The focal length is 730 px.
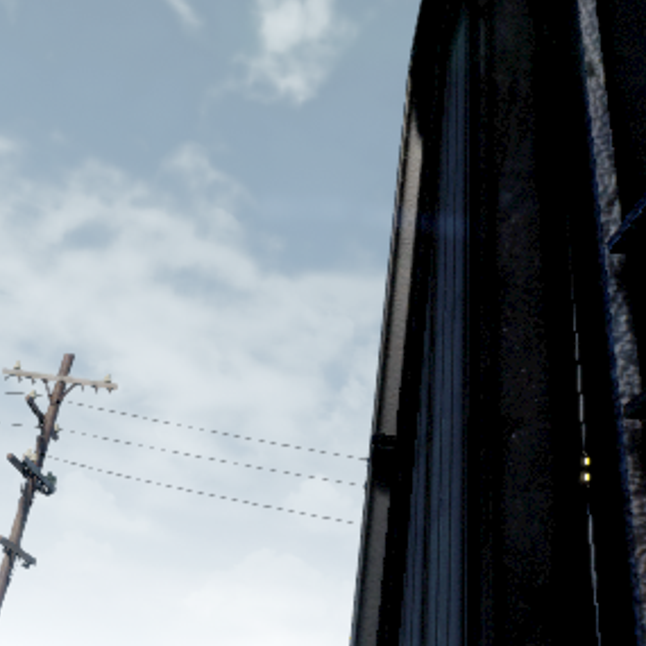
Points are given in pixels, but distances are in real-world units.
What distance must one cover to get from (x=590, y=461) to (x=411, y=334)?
3998 millimetres

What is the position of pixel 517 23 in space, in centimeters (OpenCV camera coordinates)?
(170, -265, 650)

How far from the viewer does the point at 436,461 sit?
655cm

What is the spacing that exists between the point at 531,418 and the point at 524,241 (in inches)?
54.0

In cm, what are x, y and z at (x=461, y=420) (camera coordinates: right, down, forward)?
(107, 77, 585)

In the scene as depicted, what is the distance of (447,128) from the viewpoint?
820cm

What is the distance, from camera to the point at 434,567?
6106mm

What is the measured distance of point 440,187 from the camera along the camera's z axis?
813 cm

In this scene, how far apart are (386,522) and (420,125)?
15.9 feet

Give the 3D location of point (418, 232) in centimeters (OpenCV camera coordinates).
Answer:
(111, -109, 876)

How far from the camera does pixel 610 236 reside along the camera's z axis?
2.92 meters

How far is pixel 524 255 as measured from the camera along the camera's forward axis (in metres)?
5.36

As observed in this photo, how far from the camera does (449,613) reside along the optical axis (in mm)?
5435

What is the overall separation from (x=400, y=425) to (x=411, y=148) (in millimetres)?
3453

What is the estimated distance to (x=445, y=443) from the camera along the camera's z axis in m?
6.29

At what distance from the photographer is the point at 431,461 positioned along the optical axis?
6.73 meters
